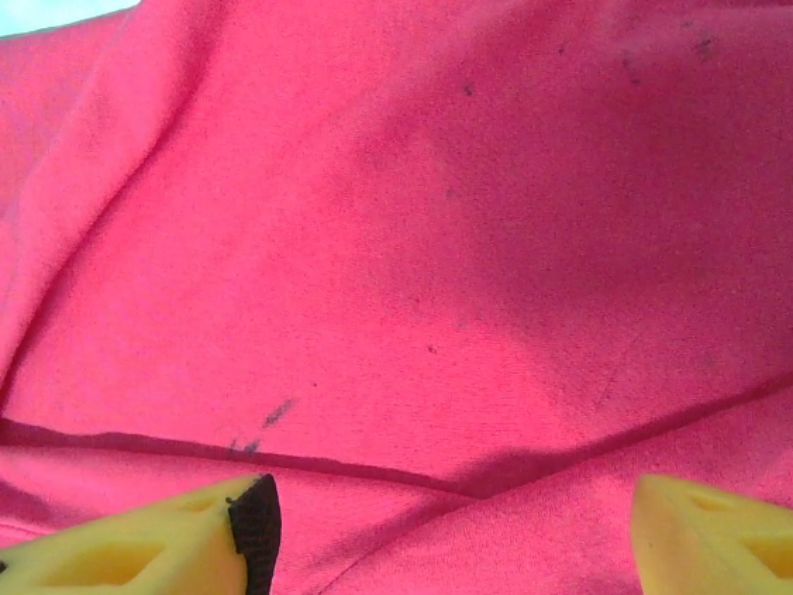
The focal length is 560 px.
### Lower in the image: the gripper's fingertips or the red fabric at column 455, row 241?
The gripper's fingertips are lower in the image.

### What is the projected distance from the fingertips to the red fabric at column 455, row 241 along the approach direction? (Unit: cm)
7.6 cm ahead.

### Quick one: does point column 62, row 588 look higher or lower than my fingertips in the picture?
In the picture, point column 62, row 588 appears lower than the fingertips.

